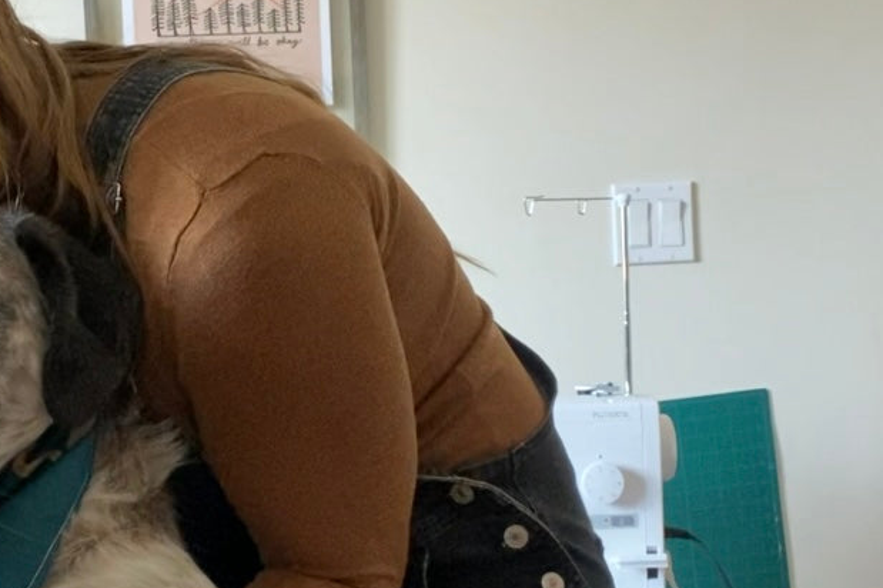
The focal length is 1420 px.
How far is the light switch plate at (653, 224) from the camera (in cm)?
237.1
